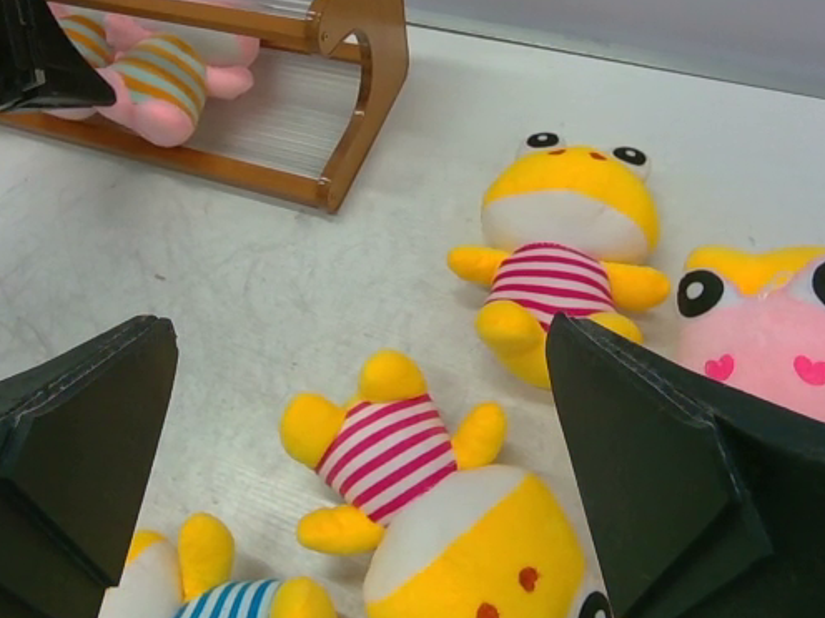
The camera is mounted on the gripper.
gripper aperture needed for the pink-striped shirt @ column 388, row 456? No need to be exact.
8 centimetres or so.
What's the z-distance of the pink toy @ column 787, row 324 from the camera? No need to be exact.
Maybe 31 centimetres.
